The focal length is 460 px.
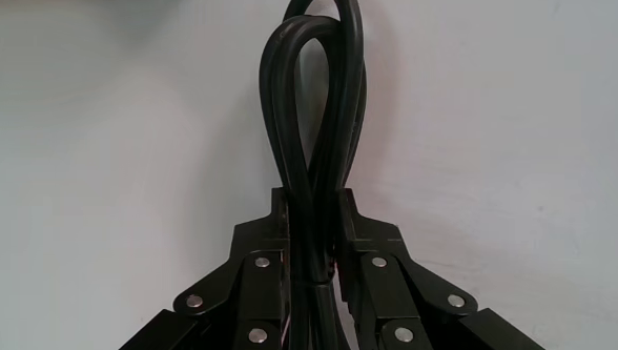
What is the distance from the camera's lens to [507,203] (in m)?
0.169

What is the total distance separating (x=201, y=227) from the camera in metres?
0.208

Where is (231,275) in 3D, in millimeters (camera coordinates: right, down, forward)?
(-20, 26, 115)

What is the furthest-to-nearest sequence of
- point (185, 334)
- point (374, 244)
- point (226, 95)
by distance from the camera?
point (226, 95) → point (374, 244) → point (185, 334)

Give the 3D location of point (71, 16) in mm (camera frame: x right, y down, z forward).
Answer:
(-109, -73, 207)

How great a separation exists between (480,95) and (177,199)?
0.444 ft

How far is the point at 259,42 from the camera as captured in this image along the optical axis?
0.604 ft

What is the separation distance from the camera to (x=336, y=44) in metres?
0.154

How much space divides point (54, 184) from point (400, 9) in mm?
187

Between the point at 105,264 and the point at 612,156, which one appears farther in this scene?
the point at 105,264

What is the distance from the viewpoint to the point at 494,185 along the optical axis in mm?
169

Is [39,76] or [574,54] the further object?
[39,76]

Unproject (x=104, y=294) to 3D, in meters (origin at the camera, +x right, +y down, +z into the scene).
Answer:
(-0.108, 0.063, 0.233)

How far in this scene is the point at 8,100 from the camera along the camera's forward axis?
22.7 cm

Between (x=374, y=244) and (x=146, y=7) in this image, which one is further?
(x=146, y=7)

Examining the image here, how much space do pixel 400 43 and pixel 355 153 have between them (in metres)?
0.044

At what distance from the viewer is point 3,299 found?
0.257 metres

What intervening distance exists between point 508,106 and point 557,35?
0.087 ft

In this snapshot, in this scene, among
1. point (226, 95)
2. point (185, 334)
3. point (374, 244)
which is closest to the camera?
point (185, 334)

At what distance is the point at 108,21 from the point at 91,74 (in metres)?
0.026

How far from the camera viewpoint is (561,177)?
0.533ft

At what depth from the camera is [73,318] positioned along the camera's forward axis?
0.798 ft

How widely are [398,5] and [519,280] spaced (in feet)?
0.362
